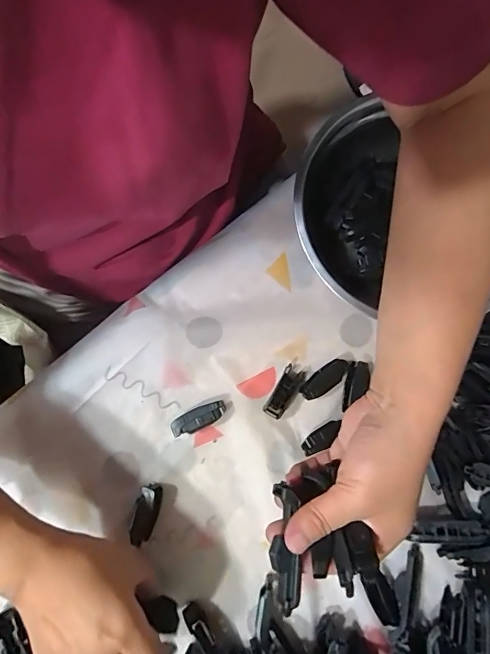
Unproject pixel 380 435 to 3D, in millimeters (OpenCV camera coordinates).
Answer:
(79, 63, 244)

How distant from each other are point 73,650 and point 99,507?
4.41 inches

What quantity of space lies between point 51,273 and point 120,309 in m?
0.086

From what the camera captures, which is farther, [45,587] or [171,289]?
[171,289]

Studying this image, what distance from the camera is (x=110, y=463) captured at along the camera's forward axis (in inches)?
14.65

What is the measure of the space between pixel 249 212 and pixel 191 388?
0.590 ft

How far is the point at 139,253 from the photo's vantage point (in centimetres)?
40.7

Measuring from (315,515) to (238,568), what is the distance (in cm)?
15.7

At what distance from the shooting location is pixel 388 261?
28.7 centimetres

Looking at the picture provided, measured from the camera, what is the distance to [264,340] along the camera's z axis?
1.281 ft

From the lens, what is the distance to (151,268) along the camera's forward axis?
0.420 m

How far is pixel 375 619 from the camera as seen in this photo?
0.361 metres

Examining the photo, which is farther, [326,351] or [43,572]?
[326,351]

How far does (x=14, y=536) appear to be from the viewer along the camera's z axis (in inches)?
10.70

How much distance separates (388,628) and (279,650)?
0.094 metres

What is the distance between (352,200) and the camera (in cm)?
38.7

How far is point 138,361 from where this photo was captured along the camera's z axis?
375mm

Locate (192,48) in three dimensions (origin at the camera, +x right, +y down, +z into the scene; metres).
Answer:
(-0.027, -0.142, 0.212)

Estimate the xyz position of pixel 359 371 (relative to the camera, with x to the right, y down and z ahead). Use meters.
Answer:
(0.105, 0.041, 0.384)

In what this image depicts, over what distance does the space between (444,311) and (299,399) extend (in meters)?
0.174

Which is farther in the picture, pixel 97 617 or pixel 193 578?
pixel 193 578
